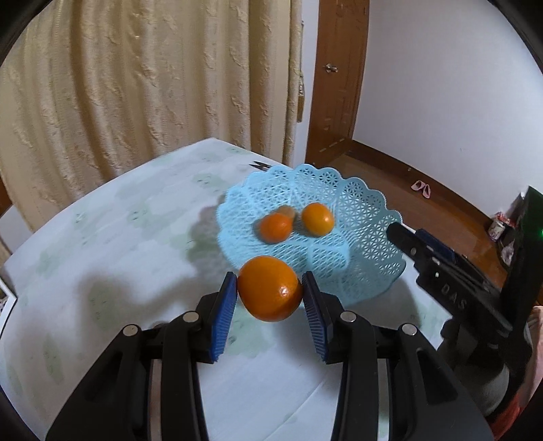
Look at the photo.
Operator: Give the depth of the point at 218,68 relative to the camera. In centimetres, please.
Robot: 56.0
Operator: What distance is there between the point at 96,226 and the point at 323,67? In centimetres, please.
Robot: 156.3
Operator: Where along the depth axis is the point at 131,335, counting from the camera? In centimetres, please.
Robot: 5.9
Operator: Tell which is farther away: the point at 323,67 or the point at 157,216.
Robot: point at 323,67
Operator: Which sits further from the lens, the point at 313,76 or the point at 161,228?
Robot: point at 313,76
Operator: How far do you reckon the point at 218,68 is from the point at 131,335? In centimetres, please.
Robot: 77.9
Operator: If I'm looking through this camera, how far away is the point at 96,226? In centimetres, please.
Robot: 26.8
